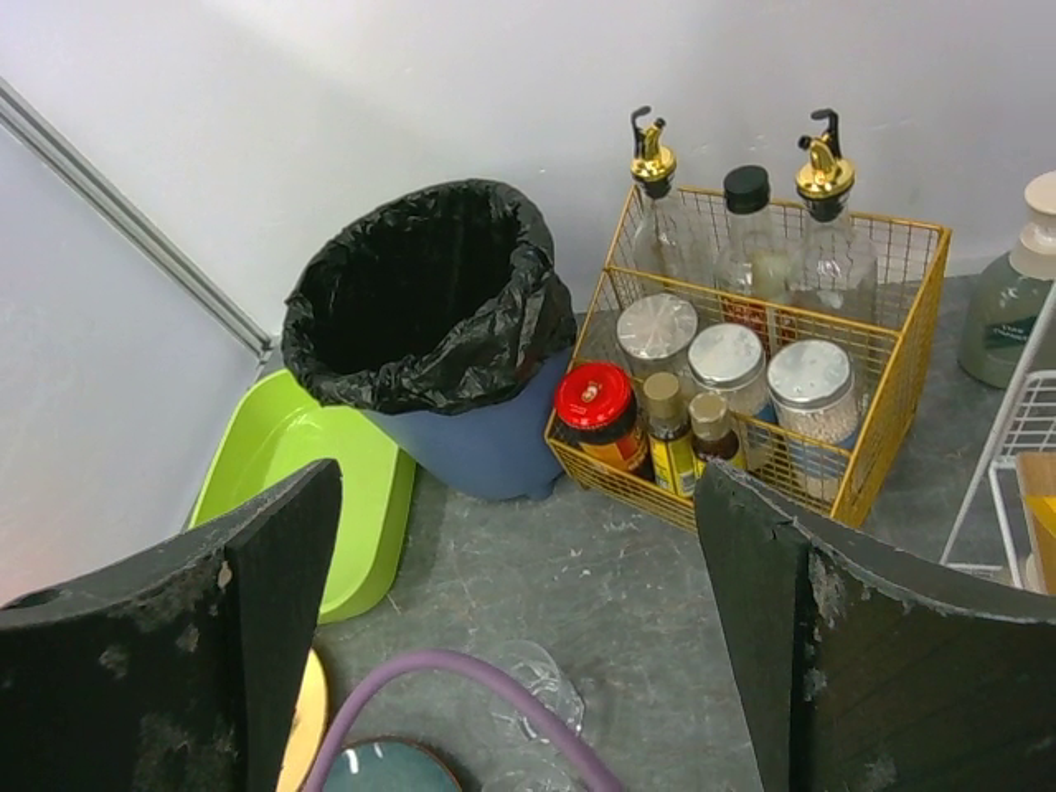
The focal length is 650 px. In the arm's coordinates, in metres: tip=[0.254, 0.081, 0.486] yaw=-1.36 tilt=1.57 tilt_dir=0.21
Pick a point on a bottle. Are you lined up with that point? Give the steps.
Bottle: pixel (665, 411)
Where the gripper would land if it went straight down: (752, 781)
Offset right in the picture ~ 0.006 m (measured parallel to the ground, though from here the point appears left of the landing spot)
Offset up in the picture ~ 0.230 m
Picture right, in the arm's axes = (cos(yaw), sin(yaw)) = (cos(-1.36), sin(-1.36)) = (0.209, -0.978)
Picture up, in the arm's axes = (-sin(yaw), cos(yaw)) = (0.978, 0.209)
Move = offset right * picture right + offset up * picture up = 0.006 * (0.209, -0.978) + 0.230 * (0.978, 0.209) = (0.226, 0.042) m
Goal = tip + move = (0.254, 0.081) + (0.226, 0.042) = (0.480, 0.123) m
Length of the move = sqrt(0.226**2 + 0.042**2) = 0.230 m
Lined up (within 0.02 m)? 0.230 >= 0.02, so no
